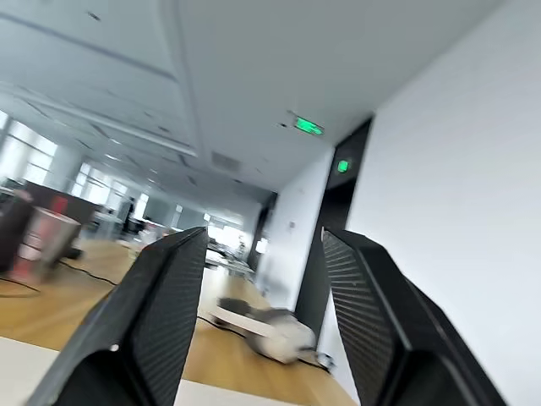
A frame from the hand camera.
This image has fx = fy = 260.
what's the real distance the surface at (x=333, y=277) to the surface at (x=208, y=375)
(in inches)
18.1 in.
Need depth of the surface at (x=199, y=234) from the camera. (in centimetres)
9.2 cm.
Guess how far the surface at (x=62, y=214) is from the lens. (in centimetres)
66.8 cm.
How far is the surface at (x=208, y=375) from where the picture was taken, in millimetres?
451 mm.
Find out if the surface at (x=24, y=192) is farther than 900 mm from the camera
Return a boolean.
False
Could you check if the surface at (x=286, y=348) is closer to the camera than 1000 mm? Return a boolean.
True
